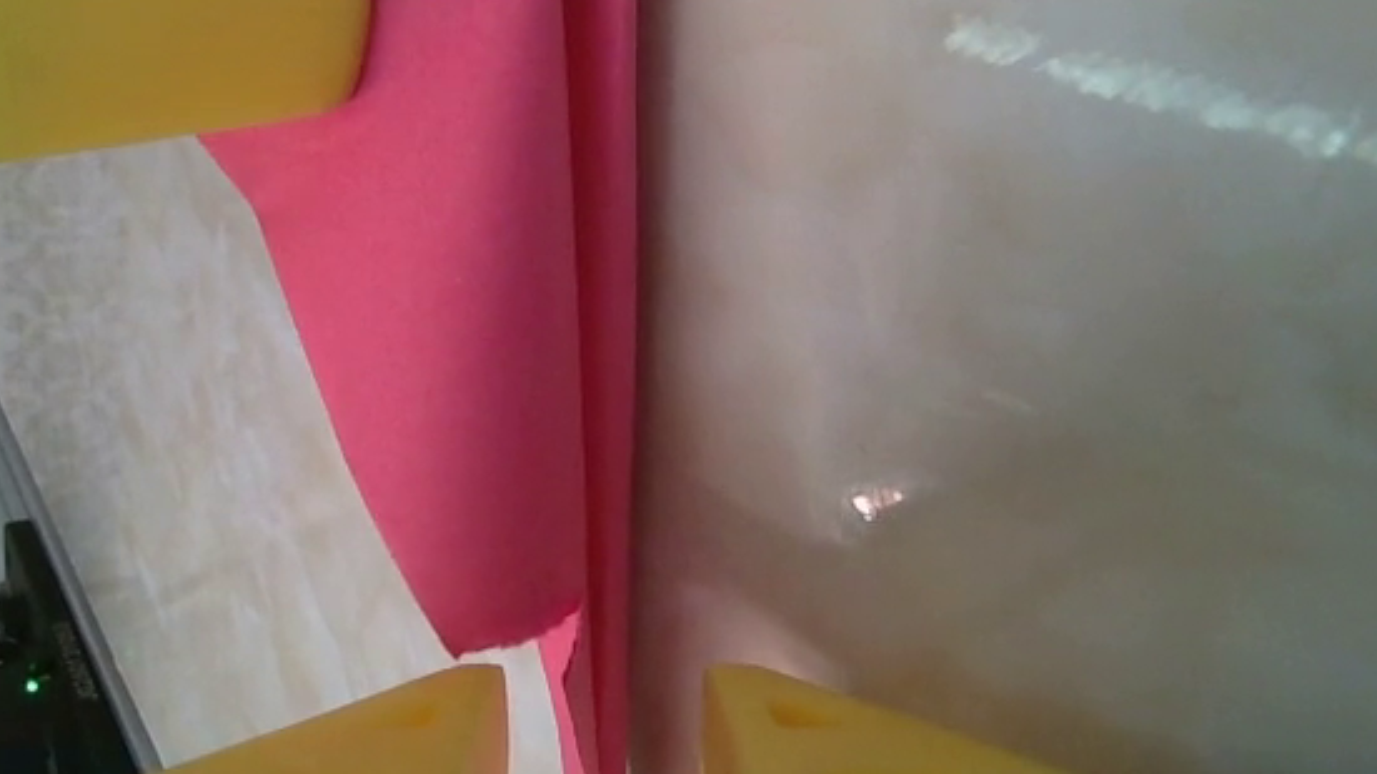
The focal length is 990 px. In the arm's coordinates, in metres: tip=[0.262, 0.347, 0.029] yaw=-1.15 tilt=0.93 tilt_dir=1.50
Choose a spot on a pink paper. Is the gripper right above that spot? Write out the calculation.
Pink paper: pixel (446, 216)
Going straight down, the gripper lands at: (735, 662)
Error right in the image ≈ -0.017 m
Error up in the image ≈ 0.047 m
Image right, in the arm's axes = (cos(yaw), sin(yaw)) = (cos(-1.15), sin(-1.15)) = (0.408, -0.913)
Image up, in the arm's axes = (-sin(yaw), cos(yaw)) = (0.913, 0.408)
Move = error right * image right + error up * image up = -0.017 * (0.408, -0.913) + 0.047 * (0.913, 0.408) = (0.036, 0.035) m
New position = tip + move = (0.262, 0.347) + (0.036, 0.035) = (0.298, 0.382) m
Length of the move = sqrt(0.036^2 + 0.035^2) = 0.050 m
Lined up (within 0.02 m)? 0.050 >= 0.02, so no
